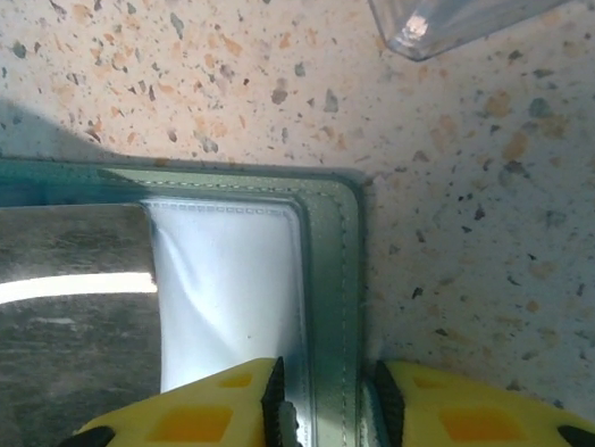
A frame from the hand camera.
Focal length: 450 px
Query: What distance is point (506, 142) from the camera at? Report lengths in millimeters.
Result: 67 mm.
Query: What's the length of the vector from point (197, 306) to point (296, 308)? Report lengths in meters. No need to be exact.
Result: 0.02 m.
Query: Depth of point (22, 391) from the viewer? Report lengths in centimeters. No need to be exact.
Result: 11 cm.
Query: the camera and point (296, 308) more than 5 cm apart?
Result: Yes.
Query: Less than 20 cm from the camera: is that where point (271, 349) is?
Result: Yes.
